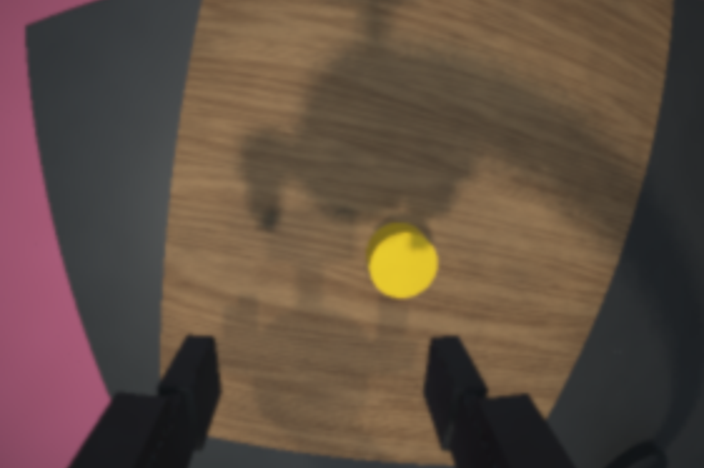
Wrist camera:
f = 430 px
how far is the cylinder in front of gripper along the direction its pointing
(A) 88 mm
(B) 49 mm

A

What left-right and up-down translation of the end effector aligns it with the cylinder, leaving depth alone?
(A) 41 mm to the left, 7 mm up
(B) 41 mm to the right, 7 mm up

B

How far does the TCP still need to travel forward to reach the level of the spot at column 615, row 101?
(A) 70 mm
(B) 110 mm
(C) 45 mm
(D) 29 mm

B

